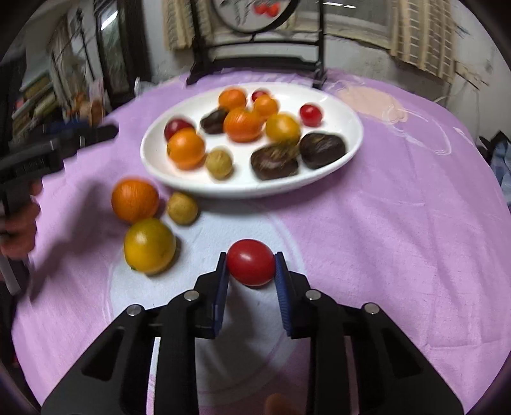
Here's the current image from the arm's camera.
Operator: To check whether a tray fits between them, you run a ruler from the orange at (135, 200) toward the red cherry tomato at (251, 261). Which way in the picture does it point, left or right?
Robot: right
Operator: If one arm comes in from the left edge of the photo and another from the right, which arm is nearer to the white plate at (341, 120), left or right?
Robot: right
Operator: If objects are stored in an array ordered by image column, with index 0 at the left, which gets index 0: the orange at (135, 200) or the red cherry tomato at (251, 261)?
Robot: the orange
